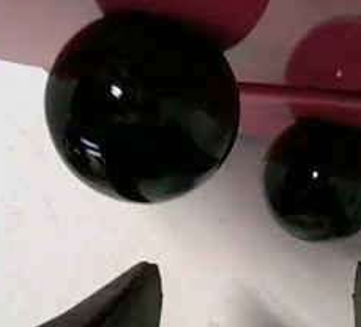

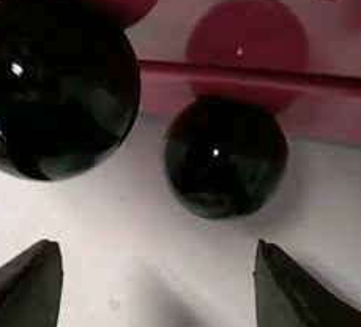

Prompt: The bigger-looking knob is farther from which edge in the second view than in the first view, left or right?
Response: right

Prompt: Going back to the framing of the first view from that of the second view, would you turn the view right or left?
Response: left

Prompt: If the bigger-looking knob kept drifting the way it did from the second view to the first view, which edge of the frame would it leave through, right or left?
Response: right

